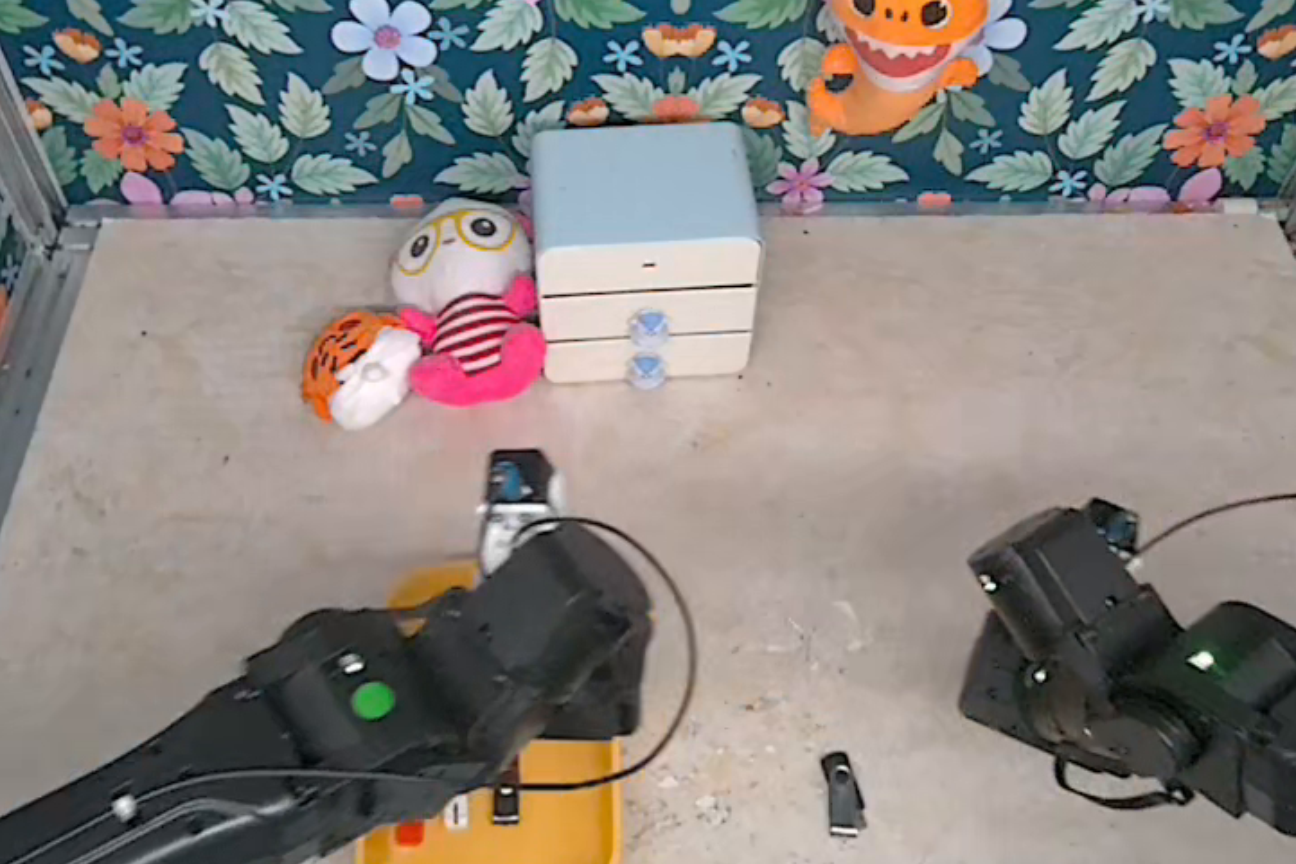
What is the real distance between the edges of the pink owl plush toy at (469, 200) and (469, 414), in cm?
18.5
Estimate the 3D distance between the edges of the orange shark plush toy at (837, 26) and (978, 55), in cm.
10.9
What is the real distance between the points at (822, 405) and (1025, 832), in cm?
36.2
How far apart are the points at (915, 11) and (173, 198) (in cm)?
71.1
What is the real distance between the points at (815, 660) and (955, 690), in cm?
10.0
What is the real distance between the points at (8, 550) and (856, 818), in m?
0.65
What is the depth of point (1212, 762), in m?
0.57
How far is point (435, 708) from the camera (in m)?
0.56
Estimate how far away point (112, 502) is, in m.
1.03
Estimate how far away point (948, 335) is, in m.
1.15
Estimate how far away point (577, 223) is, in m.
1.00
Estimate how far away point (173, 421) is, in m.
1.09
